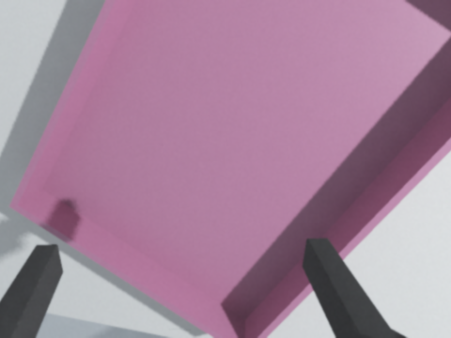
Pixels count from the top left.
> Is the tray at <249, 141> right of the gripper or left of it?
Pretty sure it's right.
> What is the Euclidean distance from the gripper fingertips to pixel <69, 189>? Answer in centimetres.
The gap is 18.3cm.
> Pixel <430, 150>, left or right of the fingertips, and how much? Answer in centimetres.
Roughly 15.0cm to the right for pixel <430, 150>.
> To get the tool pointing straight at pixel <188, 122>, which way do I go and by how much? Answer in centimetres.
Needs 0.6cm to the right and 1.1cm up to point at pixel <188, 122>.
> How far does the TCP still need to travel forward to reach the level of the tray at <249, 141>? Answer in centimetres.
About 12.8cm along the axis.
